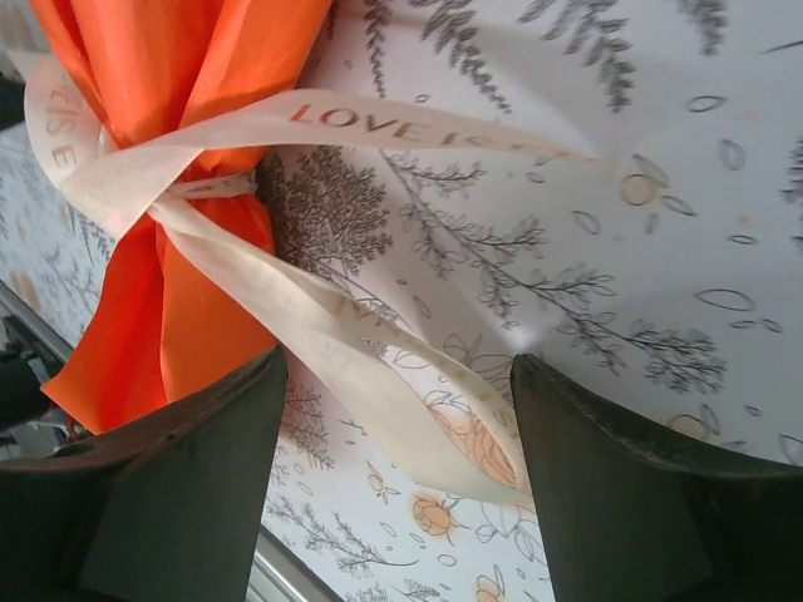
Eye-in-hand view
To center on the paper @ (163, 75), the arm must translate left.
Counting only the direction the gripper points, the paper @ (163, 75) is ahead of the jaw tips by 6 cm.
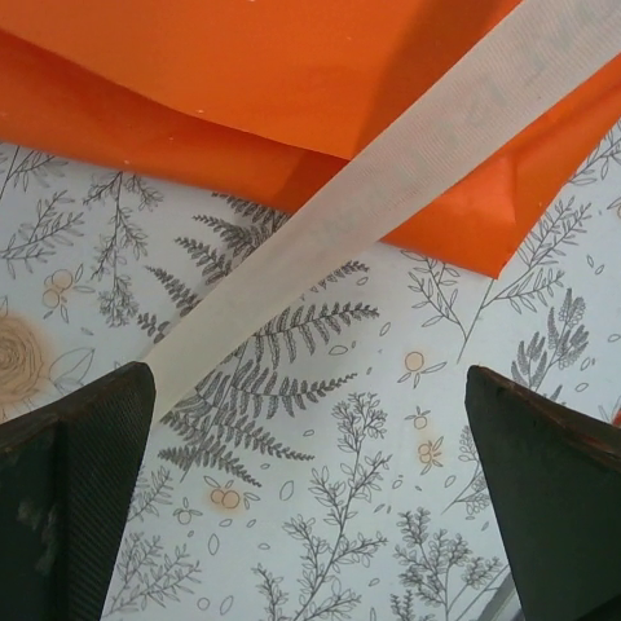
Counting only the direction the gripper points, the paper @ (282, 65) is ahead of the jaw tips by 8 cm.
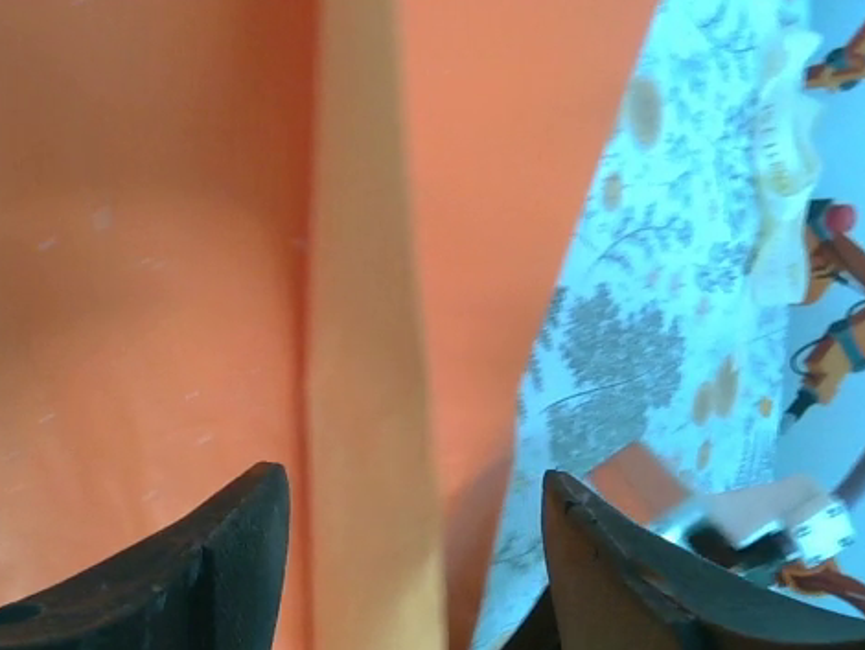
Counting only the direction the gripper points, the paper @ (102, 223) is ahead of the jaw tips by 8 cm.
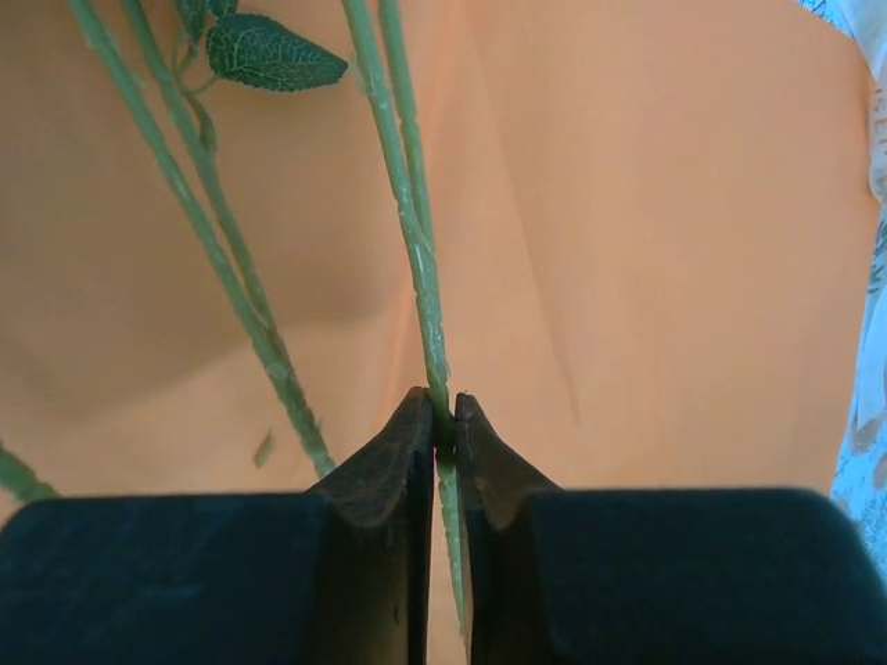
Counting only the direction the gripper points, the paper @ (665, 236) is ahead of the jaw tips by 10 cm.
